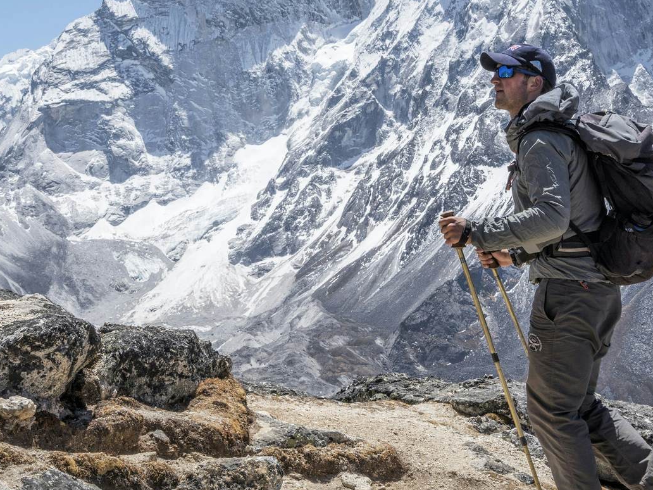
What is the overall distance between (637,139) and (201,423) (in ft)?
14.4

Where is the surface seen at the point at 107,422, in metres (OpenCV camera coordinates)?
(-1.80, 1.46, 7.81)

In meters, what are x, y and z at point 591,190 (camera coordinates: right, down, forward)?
(1.94, -0.40, 7.25)

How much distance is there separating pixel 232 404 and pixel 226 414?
0.45 m

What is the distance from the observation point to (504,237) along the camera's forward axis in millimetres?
6973

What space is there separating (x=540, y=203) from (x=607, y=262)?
694mm

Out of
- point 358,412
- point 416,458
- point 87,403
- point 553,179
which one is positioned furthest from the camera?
point 358,412

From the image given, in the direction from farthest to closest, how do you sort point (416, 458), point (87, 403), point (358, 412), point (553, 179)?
point (358, 412) > point (416, 458) > point (87, 403) > point (553, 179)

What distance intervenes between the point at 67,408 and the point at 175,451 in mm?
992

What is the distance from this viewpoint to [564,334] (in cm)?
730

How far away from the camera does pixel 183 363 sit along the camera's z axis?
9.91 meters

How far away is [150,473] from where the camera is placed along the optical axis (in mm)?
7133

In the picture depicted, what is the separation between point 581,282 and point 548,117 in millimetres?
1226

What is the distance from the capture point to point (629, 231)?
714 cm

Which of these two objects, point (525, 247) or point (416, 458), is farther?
point (416, 458)

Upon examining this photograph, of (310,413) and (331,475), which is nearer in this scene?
(331,475)

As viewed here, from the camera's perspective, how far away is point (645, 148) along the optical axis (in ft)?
23.2

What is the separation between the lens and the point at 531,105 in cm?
716

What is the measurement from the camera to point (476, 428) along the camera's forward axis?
12215 millimetres

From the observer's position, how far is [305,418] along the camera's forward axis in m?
11.3

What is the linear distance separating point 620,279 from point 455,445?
410 cm

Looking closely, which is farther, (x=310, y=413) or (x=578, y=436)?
(x=310, y=413)

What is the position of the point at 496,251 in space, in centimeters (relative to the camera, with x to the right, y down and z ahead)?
(125, 4, 727)
